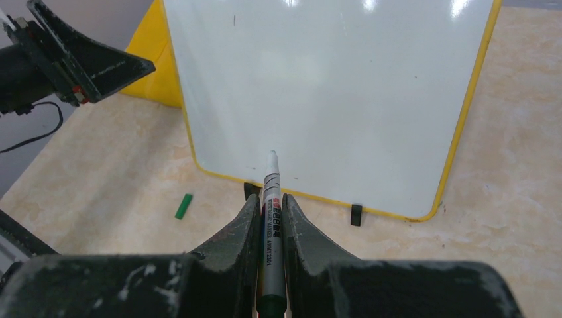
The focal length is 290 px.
How far away does point [224, 185] sit from the point where this was shot?
A: 0.654 m
B: 0.465 m
B
Compute the depth of point [99, 103] in camera coordinates.
A: 1.044 m
B: 0.631 m
B
Is point [62, 187] nearer than 0.3 m to the camera or not?
A: No
B: Yes
A
Does point [38, 160] appear closer to the camera than point [271, 295] in this picture?
A: No
B: Yes
A
How far back from the lens is point [335, 256]?
A: 0.344 m
B: 0.075 m
C: 0.161 m
D: 0.736 m
B
I want to know how far point [234, 44] is from the camera.
A: 0.331 m
B: 0.186 m
A
